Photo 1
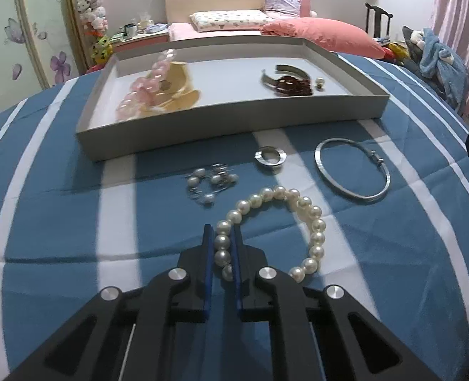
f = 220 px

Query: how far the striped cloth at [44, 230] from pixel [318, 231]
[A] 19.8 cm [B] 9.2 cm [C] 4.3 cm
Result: A
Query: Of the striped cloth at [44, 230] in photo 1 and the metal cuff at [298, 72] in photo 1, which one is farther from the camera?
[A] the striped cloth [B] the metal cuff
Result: B
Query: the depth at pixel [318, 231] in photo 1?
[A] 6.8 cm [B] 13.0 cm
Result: B
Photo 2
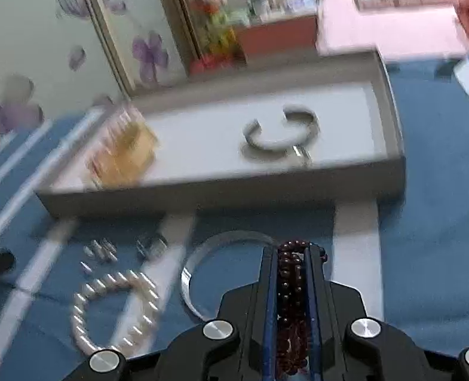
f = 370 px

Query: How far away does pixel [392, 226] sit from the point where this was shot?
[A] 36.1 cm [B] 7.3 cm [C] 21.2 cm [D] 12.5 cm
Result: C
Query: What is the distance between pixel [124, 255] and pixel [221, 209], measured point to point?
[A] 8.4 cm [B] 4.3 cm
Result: A
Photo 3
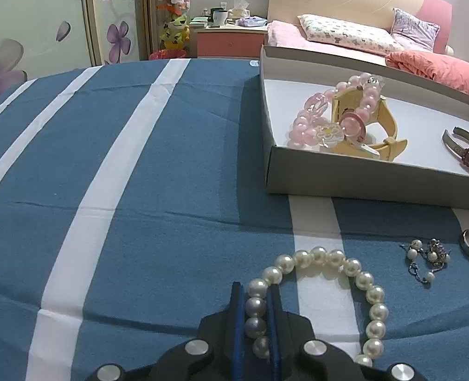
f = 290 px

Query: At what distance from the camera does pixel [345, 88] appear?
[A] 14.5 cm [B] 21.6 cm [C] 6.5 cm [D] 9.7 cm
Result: B
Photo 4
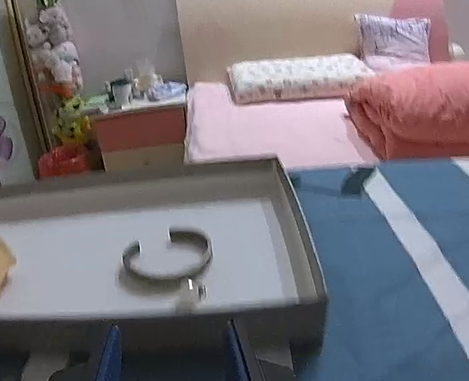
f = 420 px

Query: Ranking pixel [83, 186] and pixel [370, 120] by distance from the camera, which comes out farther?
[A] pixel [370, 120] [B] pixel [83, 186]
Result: A
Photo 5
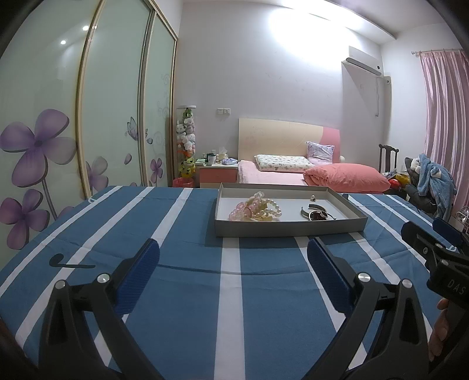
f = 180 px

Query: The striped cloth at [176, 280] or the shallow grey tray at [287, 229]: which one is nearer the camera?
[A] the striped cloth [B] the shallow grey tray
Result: A
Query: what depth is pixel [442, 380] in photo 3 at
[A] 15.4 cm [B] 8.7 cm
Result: B
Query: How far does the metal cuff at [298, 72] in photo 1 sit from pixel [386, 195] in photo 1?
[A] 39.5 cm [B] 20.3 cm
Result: B
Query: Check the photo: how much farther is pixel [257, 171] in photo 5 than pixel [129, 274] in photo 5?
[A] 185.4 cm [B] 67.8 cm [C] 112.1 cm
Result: A
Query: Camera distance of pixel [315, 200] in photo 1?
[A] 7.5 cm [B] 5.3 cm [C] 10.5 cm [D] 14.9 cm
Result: D
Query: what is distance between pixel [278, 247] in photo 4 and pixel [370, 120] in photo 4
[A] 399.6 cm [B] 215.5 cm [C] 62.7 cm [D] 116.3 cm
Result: D
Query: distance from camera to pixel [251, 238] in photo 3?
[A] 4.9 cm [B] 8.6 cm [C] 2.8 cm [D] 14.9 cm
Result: D
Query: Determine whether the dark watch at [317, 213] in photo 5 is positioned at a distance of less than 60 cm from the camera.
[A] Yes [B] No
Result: A
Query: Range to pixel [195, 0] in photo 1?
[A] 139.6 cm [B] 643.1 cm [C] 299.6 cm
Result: A
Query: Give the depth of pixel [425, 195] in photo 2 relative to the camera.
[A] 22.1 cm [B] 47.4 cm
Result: A
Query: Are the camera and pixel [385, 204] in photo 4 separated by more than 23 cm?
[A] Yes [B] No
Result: A
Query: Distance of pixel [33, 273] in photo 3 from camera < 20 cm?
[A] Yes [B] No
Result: A
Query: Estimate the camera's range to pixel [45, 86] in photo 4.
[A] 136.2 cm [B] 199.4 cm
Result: B
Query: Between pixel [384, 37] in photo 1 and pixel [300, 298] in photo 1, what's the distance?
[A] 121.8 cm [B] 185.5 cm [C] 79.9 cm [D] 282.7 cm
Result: D
